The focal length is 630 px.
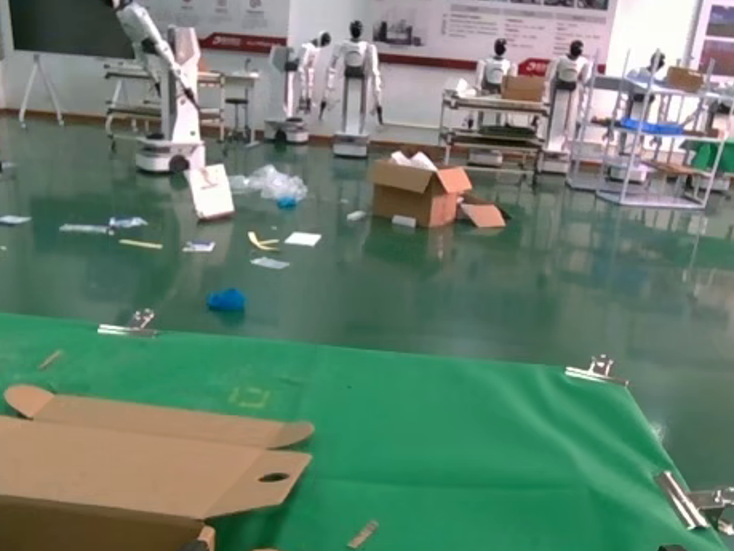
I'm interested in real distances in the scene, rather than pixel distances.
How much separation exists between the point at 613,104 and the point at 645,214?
1.39 meters

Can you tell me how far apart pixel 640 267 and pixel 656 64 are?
289.4 centimetres

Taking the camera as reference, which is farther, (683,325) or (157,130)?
(157,130)

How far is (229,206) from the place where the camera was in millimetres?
4228

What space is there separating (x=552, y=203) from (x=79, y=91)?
5099 mm

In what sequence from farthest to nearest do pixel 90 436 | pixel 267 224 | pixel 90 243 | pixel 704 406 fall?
pixel 267 224
pixel 90 243
pixel 704 406
pixel 90 436

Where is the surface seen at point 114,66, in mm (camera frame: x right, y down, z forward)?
(-2610, -2169, 6632)

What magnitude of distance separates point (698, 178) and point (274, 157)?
13.666 feet

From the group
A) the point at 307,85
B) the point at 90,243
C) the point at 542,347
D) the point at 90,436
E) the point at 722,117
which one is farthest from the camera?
the point at 307,85

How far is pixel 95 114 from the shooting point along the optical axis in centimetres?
693.5

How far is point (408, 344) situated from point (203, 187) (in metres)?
2.11

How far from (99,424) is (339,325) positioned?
2.17 metres

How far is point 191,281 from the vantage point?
122.25 inches

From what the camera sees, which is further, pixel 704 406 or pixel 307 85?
pixel 307 85

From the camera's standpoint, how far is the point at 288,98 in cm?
653.3

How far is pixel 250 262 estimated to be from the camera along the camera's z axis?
343.1 cm

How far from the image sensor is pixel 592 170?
633.4cm

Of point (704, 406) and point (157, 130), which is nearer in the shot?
point (704, 406)

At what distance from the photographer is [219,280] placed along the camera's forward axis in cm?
316.1

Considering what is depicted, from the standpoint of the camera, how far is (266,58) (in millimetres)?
6612

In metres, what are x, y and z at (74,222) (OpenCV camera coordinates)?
(-1.768, -0.318, 3.870)

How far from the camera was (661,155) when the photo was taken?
624.2cm

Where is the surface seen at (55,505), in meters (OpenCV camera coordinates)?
(-0.206, 0.152, 0.417)
